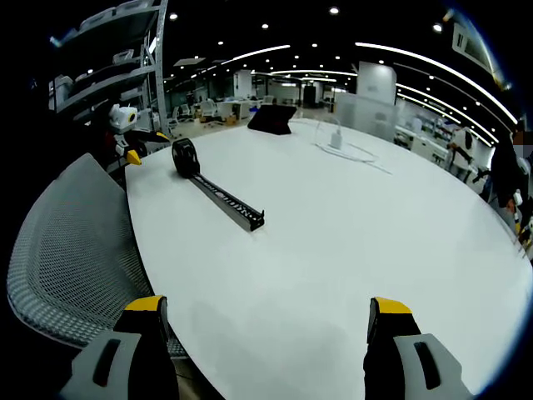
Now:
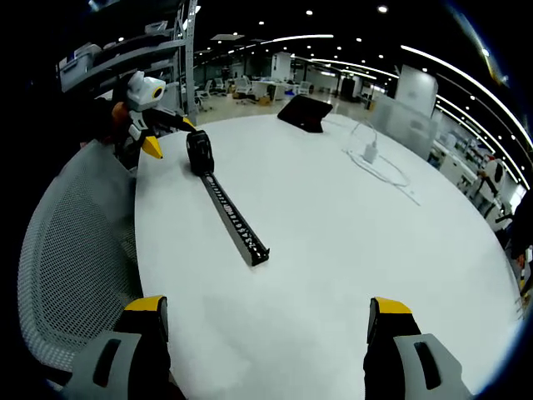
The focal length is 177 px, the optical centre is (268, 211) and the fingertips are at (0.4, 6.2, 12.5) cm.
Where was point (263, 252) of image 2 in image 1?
[258, 216]
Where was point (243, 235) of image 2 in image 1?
[238, 209]
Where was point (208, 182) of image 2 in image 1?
[197, 181]
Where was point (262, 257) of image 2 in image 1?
[258, 221]
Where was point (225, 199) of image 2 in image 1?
[215, 188]
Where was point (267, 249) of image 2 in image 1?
[261, 213]
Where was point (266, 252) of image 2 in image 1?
[261, 215]
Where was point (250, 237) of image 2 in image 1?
[244, 209]
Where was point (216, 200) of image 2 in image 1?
[207, 191]
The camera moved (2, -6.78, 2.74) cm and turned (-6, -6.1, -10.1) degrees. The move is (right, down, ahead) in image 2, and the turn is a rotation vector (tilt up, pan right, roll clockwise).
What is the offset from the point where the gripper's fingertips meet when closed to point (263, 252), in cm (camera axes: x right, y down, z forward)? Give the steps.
Same point in image 1: (258, 216)
Lens distortion: small
With the camera's turn undone = (258, 216) rotated by (6, 6.1, 10.1) degrees = (278, 197)
Disparity in y = 197 − 252 = -55 px
Pixels from centre = 197 − 211 = -14 px
Depth = (focal length × move down − pixels from centre × move ahead) ÷ disparity = (177 × (-6.78) − (-14) × 2.74) ÷ (-55) = (-1200.06 − (-38.36)) ÷ (-55) = -1161.7 ÷ (-55) = 21.1 cm
Right of the camera = (x − centre x) × depth ÷ focal length = (263 − 268) × 21.1 ÷ 177 = -0.6 cm
Down from the camera = (y − centre y) × depth ÷ focal length = (252 − 211) × 21.1 ÷ 177 = 4.9 cm
From the fingertips = (right, down, depth) − fingertips = (-0.6, 4.9, 21.1) − (0.4, 6.2, 12.5) = (-1.0, -1.3, 8.6) cm
Is that point where the fingertips would close? no
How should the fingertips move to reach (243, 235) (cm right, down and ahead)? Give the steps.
Same point in image 1: (238, 209)
Lens distortion: small
With the camera's turn undone = (238, 209) rotated by (6, 6.1, 10.1) degrees = (259, 187)
Disparity in y = 187 − 235 = -48 px
Pixels from centre = 187 − 211 = -24 px
Depth = (focal length × move down − pixels from centre × move ahead) ÷ disparity = (177 × (-6.78) − (-24) × 2.74) ÷ (-48) = (-1200.06 − (-65.76)) ÷ (-48) = -1134.3 ÷ (-48) = 23.6 cm
Right of the camera = (x − centre x) × depth ÷ focal length = (243 − 268) × 23.6 ÷ 177 = -3.3 cm
Down from the camera = (y − centre y) × depth ÷ focal length = (235 − 211) × 23.6 ÷ 177 = 3.2 cm
From the fingertips = (right, down, depth) − fingertips = (-3.3, 3.2, 23.6) − (0.4, 6.2, 12.5) = (-3.7, -3.0, 11.1) cm
Is that point where the fingertips would close? no
